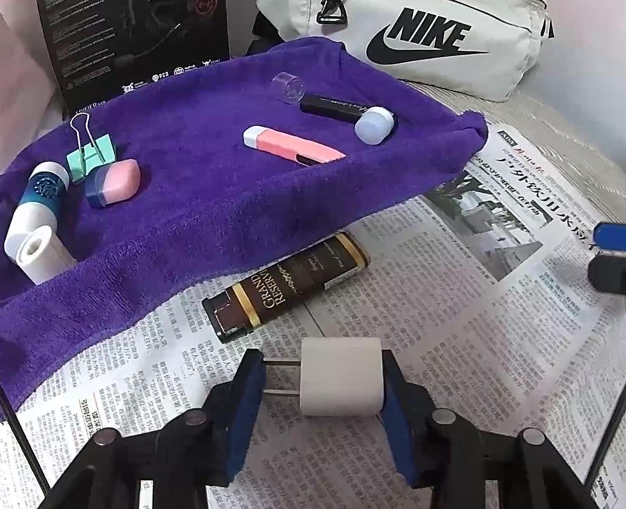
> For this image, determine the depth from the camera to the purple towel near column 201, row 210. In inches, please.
about 4.9 inches
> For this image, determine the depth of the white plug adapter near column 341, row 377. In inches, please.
about 3.8 inches
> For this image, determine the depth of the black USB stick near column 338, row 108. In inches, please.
about 9.1 inches
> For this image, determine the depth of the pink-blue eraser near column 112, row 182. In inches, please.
about 6.5 inches
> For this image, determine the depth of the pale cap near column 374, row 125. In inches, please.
about 8.0 inches
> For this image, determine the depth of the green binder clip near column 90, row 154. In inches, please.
about 7.6 inches
